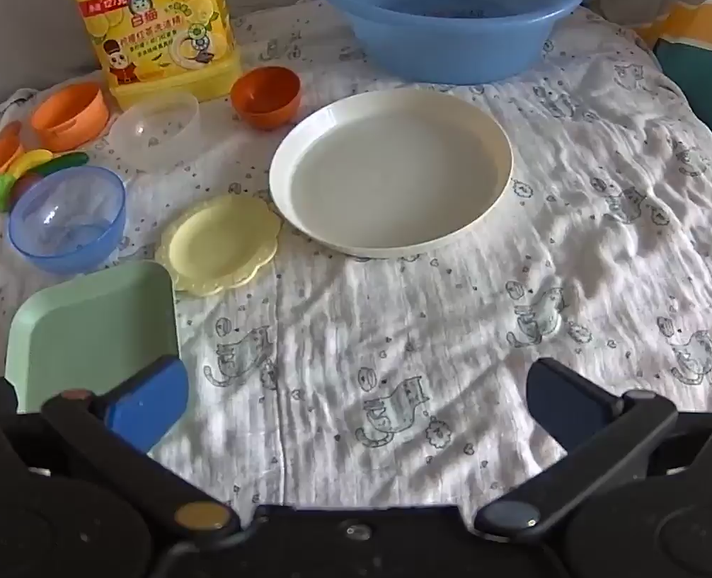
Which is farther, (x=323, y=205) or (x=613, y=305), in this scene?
(x=323, y=205)

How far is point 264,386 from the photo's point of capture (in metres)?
0.314

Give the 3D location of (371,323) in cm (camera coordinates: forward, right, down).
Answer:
(33.0, 1.0, 2.2)

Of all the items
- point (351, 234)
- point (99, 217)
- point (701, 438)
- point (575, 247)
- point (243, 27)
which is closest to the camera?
point (701, 438)

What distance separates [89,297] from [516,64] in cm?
42.7

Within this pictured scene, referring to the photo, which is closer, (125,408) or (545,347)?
(125,408)

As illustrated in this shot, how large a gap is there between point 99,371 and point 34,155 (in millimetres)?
298

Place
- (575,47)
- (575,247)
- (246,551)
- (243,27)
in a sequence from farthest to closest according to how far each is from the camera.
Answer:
(243,27) > (575,47) > (575,247) > (246,551)

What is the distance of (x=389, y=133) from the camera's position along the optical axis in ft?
1.446

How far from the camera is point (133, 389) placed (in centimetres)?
9.8

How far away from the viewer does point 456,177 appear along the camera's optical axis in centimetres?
39.7

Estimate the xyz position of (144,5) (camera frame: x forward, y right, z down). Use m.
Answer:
(0.421, -0.205, -0.267)

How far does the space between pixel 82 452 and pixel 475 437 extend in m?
0.239

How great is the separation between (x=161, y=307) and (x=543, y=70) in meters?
0.415

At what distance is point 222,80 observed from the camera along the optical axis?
50.4 centimetres

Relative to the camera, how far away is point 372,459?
0.278m

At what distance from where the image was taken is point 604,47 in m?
0.481

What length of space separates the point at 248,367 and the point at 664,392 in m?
0.254

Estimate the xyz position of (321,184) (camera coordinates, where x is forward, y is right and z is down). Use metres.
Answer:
(0.415, -0.028, -0.084)

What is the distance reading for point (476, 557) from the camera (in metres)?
0.053

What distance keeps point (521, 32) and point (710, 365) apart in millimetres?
312

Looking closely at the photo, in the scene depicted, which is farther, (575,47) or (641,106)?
(575,47)

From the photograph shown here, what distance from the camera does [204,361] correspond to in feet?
1.074
